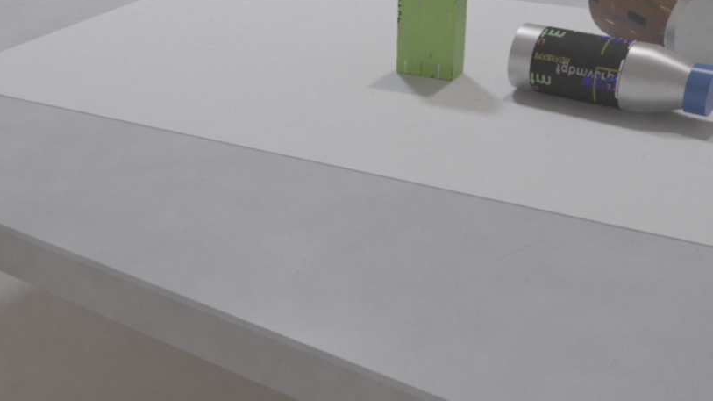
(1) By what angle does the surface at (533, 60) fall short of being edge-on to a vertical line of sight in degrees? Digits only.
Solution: 15
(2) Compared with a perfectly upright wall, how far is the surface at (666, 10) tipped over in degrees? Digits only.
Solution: 20
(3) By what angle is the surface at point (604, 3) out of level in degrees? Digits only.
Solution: 87
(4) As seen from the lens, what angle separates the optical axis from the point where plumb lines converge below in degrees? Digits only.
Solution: 63
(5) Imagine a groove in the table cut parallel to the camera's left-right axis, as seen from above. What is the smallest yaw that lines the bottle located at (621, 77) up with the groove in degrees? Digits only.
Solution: 34
